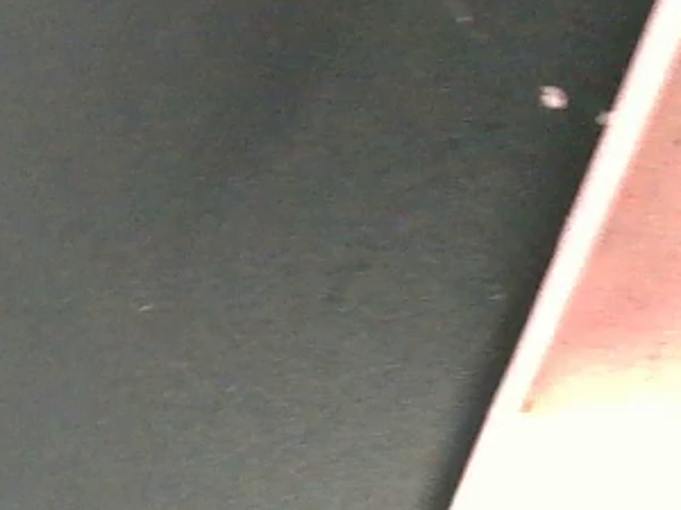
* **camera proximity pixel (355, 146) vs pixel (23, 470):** pixel (355, 146)
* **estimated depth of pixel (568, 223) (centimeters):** 12
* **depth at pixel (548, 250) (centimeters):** 12
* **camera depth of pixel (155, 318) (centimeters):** 14
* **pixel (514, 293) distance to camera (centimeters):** 12
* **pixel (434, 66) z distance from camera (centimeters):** 12
